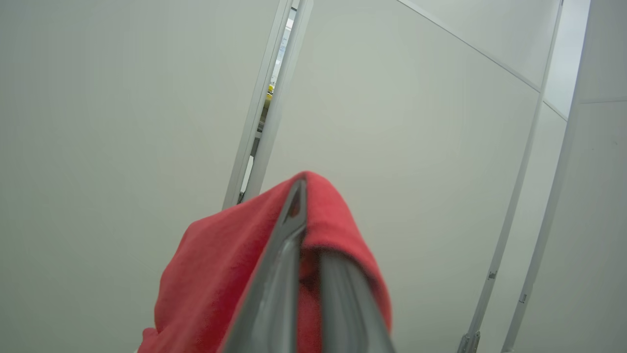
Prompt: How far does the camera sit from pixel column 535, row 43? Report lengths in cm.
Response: 92.5 cm.

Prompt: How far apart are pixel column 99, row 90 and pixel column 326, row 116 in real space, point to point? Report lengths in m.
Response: 0.497 m.

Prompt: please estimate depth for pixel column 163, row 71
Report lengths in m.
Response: 0.497 m.

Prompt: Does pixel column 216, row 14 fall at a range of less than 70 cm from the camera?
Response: Yes.

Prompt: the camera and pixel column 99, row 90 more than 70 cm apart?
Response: No.

